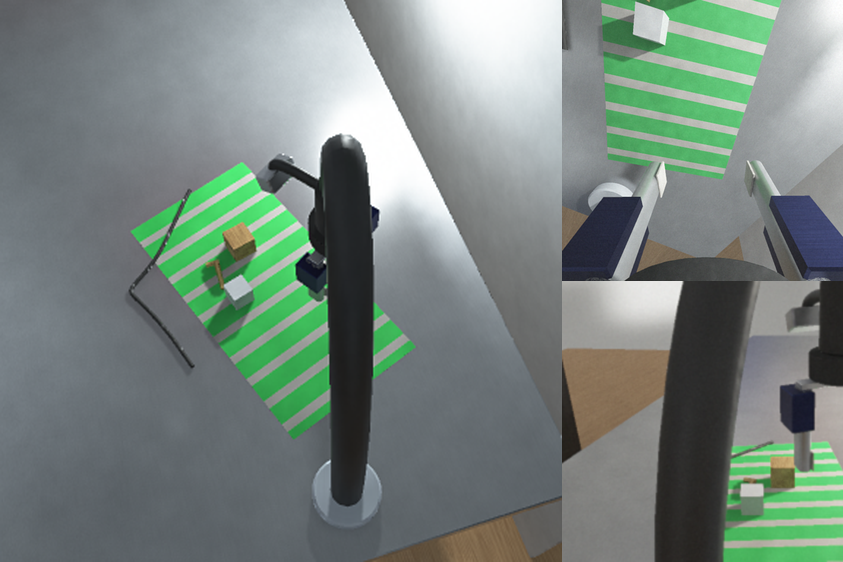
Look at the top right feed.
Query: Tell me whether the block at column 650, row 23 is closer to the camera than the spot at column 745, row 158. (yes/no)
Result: yes
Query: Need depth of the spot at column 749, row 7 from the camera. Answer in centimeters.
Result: roughly 20.7 cm
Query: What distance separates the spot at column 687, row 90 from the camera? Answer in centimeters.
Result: roughly 25.1 cm
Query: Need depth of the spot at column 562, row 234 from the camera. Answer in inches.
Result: roughly 67.5 in
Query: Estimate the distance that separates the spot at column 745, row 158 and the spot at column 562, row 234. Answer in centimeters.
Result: roughly 232.6 cm
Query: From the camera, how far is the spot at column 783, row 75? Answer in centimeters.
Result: roughly 24.2 cm
